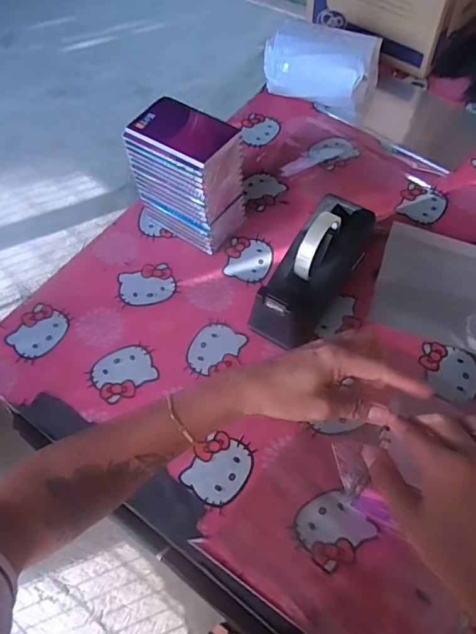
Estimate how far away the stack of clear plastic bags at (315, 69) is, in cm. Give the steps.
Edge pixels: (264, 55), (377, 79)
True size ≈ 20.8 cm
Apparent size = sqrt((377 - 264)^2 + (79 - 55)^2) = 116 px
Focal length ≈ 490 px
Distance from the camera = focal length * true size / apparent size = 490 * 20.8 / 116 = 87.9 cm
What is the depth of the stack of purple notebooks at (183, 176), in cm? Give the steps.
Edge pixels: (183, 103), (184, 241)
True size ≈ 19.4 cm
Apparent size = sqrt((184 - 183)^2 + (241 - 103)^2) = 138 px
Distance from the camera = focal length * true size / apparent size = 490 * 19.4 / 138 = 68.9 cm
